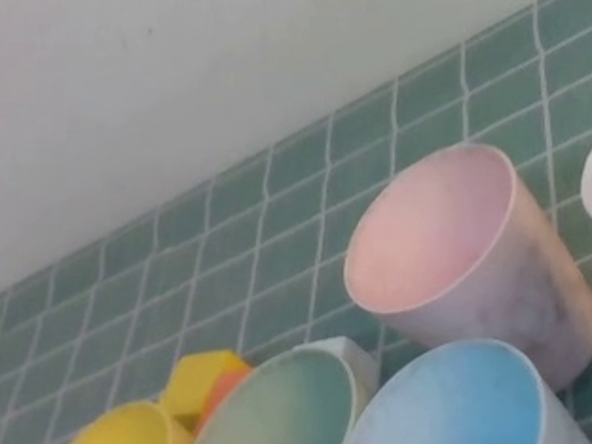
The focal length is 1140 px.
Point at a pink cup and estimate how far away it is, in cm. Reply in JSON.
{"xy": [454, 253], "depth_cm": 44.7}
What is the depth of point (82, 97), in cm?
67.7
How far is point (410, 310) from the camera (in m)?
0.390
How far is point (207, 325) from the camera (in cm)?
59.2
